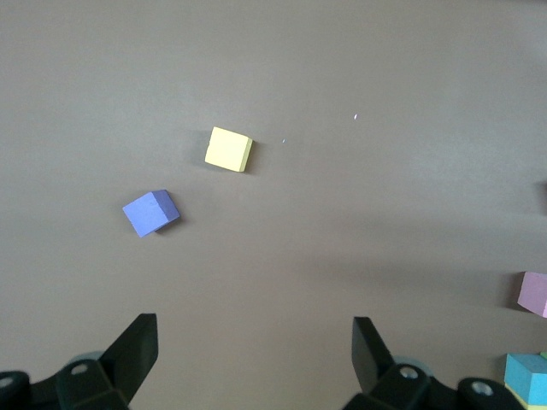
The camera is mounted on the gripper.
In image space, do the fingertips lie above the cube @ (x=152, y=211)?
no
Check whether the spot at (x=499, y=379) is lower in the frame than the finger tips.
yes
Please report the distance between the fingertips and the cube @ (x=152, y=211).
44.5 centimeters
